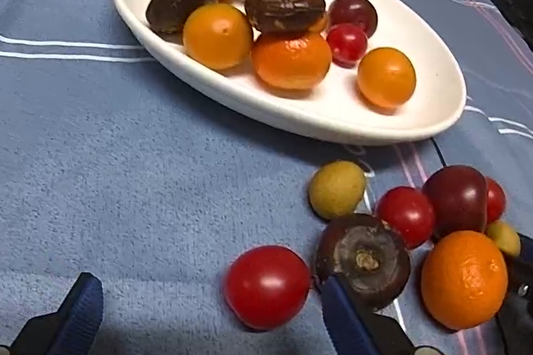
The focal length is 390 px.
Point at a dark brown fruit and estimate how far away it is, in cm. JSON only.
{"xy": [363, 260], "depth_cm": 14.4}
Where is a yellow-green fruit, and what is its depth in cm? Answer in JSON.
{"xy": [336, 188], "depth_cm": 16.3}
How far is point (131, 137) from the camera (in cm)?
17.8
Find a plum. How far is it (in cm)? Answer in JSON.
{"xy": [457, 200], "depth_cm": 16.0}
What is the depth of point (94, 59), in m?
0.208
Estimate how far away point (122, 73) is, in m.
0.206
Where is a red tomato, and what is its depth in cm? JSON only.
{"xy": [266, 285], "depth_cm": 12.6}
